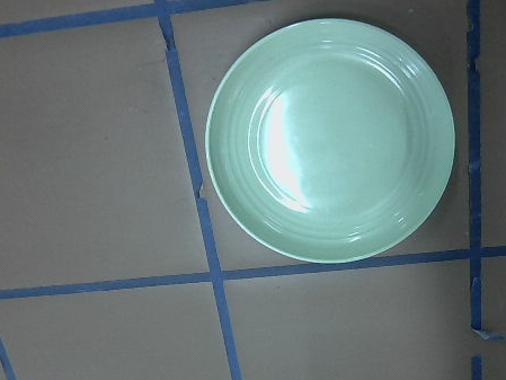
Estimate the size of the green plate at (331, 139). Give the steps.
True size ≈ 20.5 cm
Edge pixels: (205, 140), (454, 140)
Size in pixels = 454 − 205 = 249 px
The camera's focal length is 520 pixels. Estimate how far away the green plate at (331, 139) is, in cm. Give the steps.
Distance = focal length × true size ÷ size in pixels = 520 × 20.5 ÷ 249 = 42.8 cm
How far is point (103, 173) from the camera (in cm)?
46.4
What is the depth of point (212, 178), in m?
0.443
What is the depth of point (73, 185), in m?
0.469
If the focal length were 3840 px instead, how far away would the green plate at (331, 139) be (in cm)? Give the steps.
Distance = focal length × true size ÷ size in pixels = 3840 × 20.5 ÷ 249 = 316.1 cm
